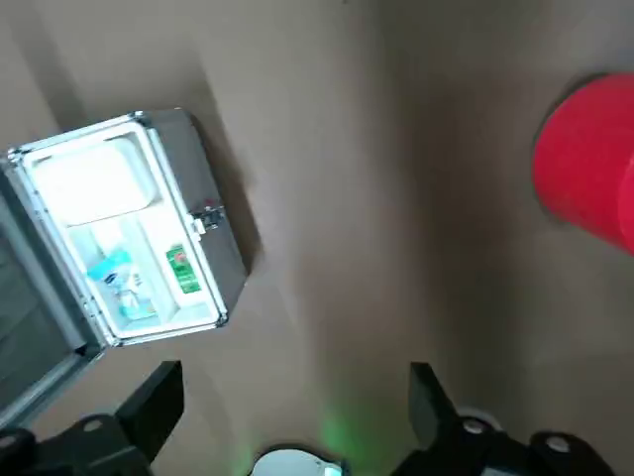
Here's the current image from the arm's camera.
How much farther forward along the gripper's pointing direction is the can at (589,183) than the fingertips? Close to 237 mm.
The can at (589,183): lateral and vertical shift needed to align the TCP? Jog 272 mm right and 81 mm up.
